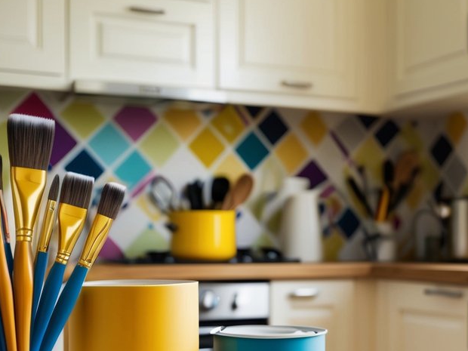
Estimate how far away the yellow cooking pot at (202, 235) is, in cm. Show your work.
Endpoints: (170, 236), (236, 235)
Actual size ≈ 24.7 cm
Size in pixels = sqrt((236 - 170)^2 + (236 - 235)^2) = 66 px
Focal length ≈ 840 px
Distance = focal length * actual size / size in pixels = 840 * 24.7 / 66 = 314.4 cm
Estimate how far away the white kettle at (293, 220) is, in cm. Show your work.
Endpoints: (289, 177), (294, 261)
Actual size ≈ 35.2 cm
Size in pixels = sqrt((294 - 289)^2 + (261 - 177)^2) = 84 px
Distance = focal length * actual size / size in pixels = 840 * 35.2 / 84 = 352.0 cm
